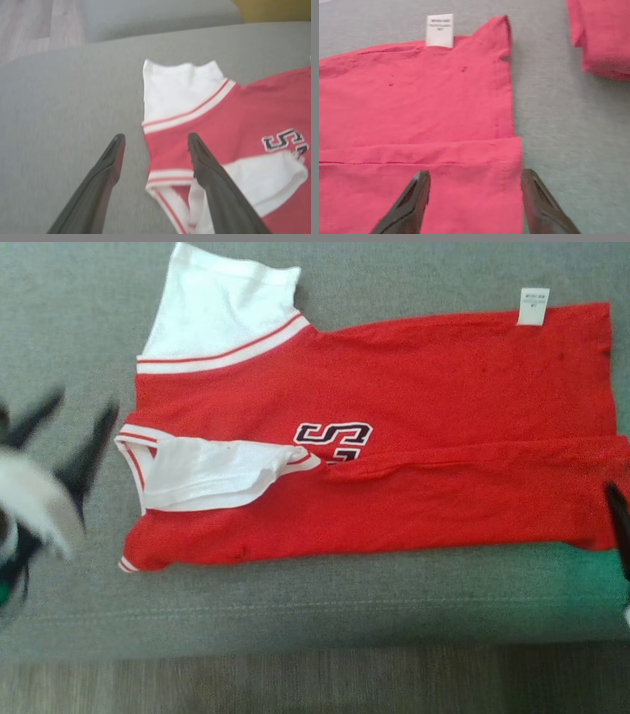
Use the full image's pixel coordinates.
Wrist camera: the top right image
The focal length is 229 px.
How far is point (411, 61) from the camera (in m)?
0.23
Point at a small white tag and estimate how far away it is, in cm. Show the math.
Position in the image: (439, 30)
Edges: (426, 30), (453, 30)
Span in pixels = 453 - 426 = 27 px
Actual span ≈ 2.8 cm
Depth = focal length * actual span / span in pixels = 229 * 2.8 / 27 = 23.7 cm
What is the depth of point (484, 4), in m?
0.27
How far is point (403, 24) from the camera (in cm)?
27.2
